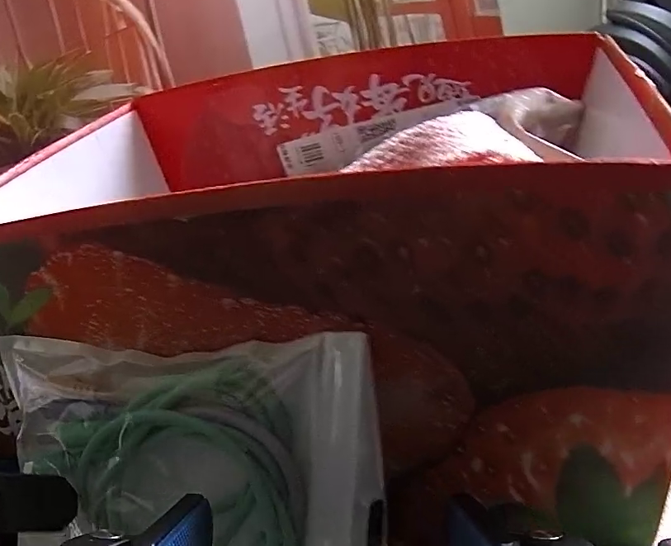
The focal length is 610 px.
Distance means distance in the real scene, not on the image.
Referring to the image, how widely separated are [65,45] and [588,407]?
2.644 ft

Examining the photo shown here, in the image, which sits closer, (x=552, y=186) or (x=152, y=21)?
(x=552, y=186)

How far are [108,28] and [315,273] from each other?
2.443 feet

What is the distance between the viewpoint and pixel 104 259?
0.569ft

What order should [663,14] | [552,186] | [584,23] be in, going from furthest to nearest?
[584,23] > [663,14] > [552,186]

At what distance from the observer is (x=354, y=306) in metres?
0.155

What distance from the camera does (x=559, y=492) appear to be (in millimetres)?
166

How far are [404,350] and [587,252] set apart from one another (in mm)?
54

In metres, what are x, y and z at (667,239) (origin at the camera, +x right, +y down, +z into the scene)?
(0.072, -0.009, 0.121)

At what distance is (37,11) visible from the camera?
27.78 inches

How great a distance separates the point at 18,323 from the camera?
0.666 feet

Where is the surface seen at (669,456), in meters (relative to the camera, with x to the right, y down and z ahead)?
(0.094, 0.048, 0.148)

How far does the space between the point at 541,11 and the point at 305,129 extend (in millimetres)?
1094

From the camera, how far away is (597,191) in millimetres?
121

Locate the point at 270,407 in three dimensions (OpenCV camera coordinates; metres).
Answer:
(-0.017, 0.035, 0.160)

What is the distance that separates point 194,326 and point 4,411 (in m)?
0.131

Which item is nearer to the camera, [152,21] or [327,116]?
[327,116]

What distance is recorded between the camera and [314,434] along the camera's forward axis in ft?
0.493

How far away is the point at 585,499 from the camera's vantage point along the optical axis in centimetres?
16.4

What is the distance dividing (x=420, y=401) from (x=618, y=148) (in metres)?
0.120

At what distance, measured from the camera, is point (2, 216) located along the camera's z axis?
0.293 m

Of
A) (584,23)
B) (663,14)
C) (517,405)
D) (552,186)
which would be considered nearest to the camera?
(552,186)

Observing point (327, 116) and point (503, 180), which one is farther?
point (327, 116)
